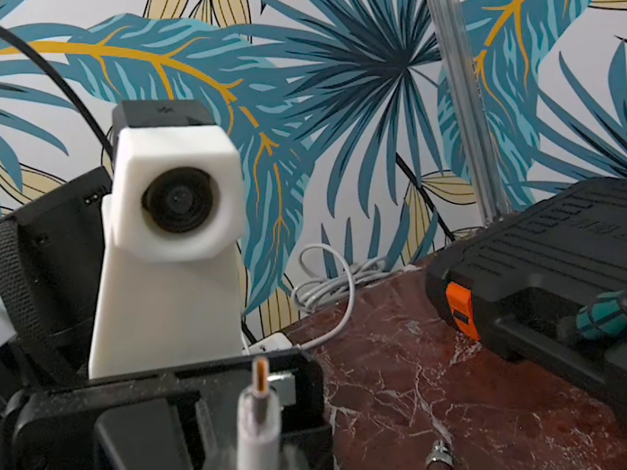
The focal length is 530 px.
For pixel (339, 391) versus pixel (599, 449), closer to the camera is pixel (599, 449).
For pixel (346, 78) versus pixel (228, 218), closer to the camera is pixel (228, 218).
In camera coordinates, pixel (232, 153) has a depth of 139 mm.
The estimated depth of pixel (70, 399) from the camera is 152 mm.
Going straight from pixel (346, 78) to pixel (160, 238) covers 708 mm.
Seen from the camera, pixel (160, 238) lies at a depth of 143 mm.
